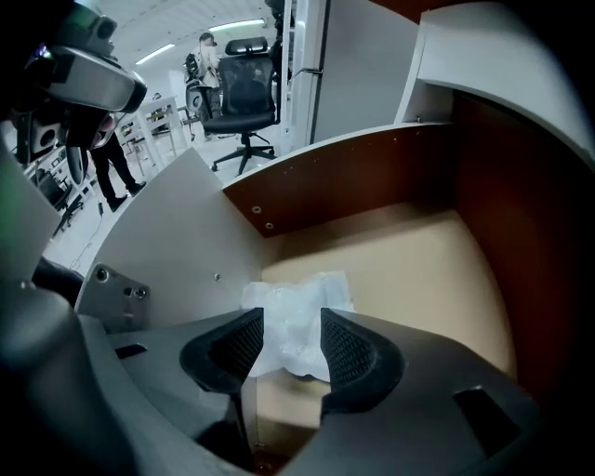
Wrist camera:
Where in the image can you see the open drawer? Not visible? Then just say "unknown". (423, 265)
What distance separates the spot at (290, 239) from the camera? (Unit: m) About 0.201 meters.
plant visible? No.
